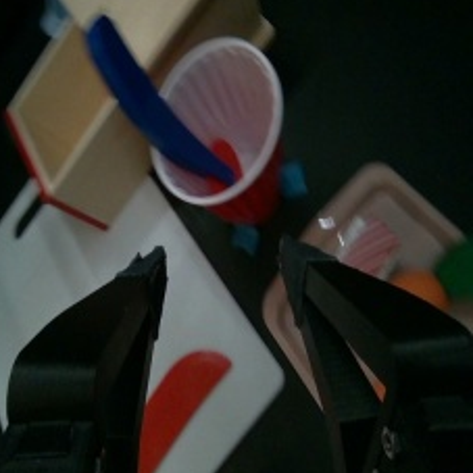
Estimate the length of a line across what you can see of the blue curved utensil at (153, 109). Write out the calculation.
Actual size: about 2.5 cm
Edge pixels: (136, 124), (165, 100)
Size in the image = sqrt((165 - 136)^2 + (124 - 100)^2) = 38 px
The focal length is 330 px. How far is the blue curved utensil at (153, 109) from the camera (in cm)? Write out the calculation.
Distance from the camera = focal length * actual size / size in the image = 330 * 2.5 / 38 = 21.7 cm
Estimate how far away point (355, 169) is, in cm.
29.3
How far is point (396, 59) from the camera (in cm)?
30.5
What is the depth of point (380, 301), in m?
0.088
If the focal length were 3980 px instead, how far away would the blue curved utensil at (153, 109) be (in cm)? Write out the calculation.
Distance from the camera = focal length * actual size / size in the image = 3980 * 2.5 / 38 = 261.8 cm
